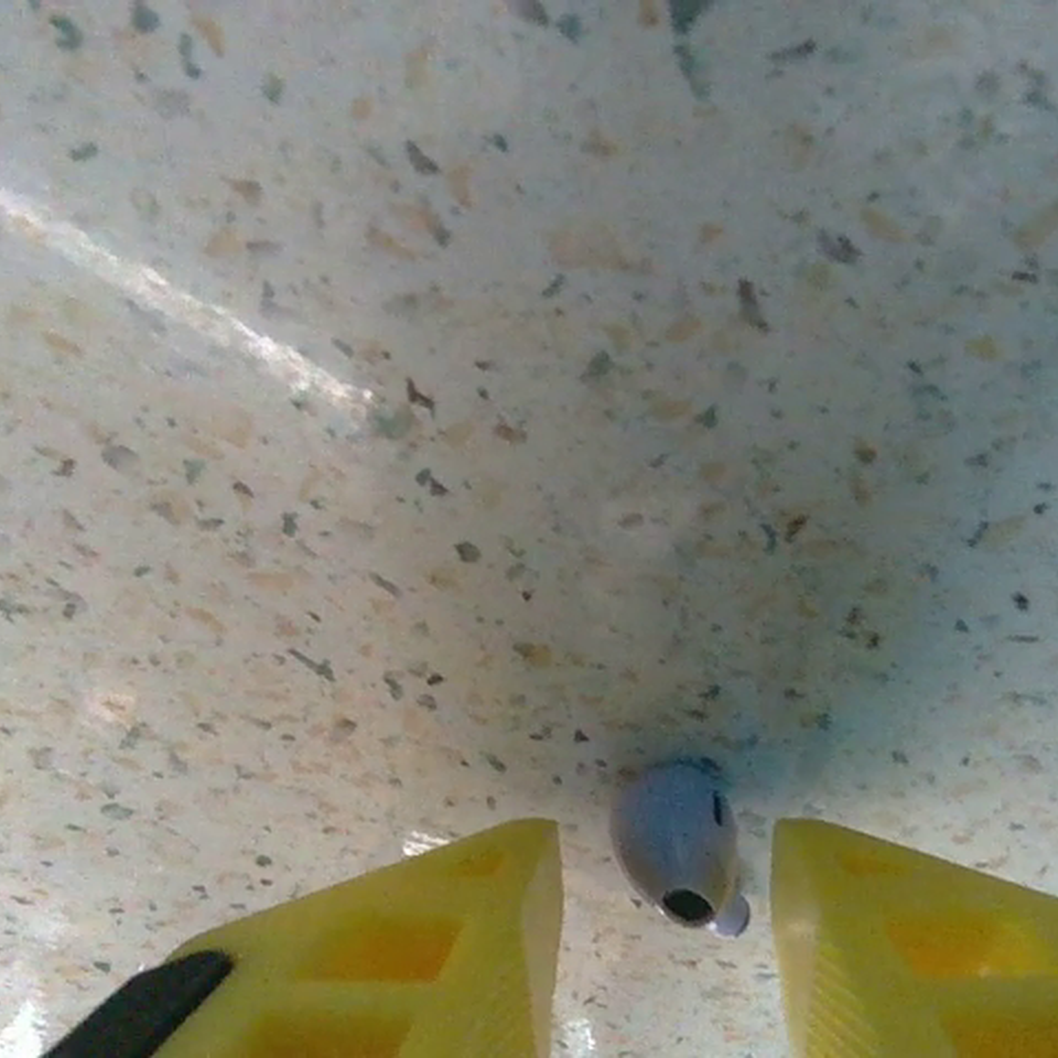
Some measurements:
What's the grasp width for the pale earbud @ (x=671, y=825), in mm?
12mm.

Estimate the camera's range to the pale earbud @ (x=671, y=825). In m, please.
0.089m.

